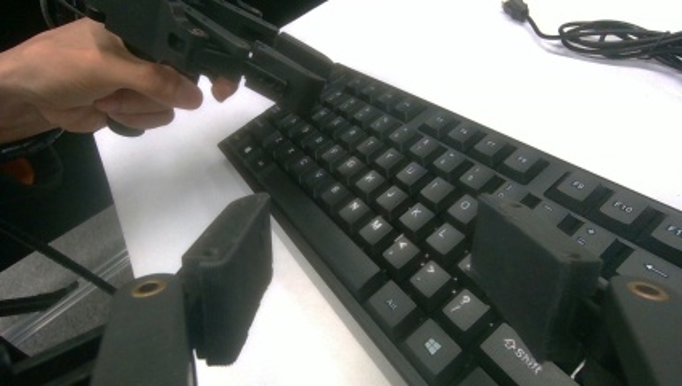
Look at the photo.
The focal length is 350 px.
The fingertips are 8 cm off the table.
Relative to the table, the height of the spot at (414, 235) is 2 cm.
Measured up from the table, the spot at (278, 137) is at 2 cm.
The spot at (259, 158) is 2 cm above the table.
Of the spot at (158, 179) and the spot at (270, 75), the spot at (270, 75) is higher.
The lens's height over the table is 16 cm.
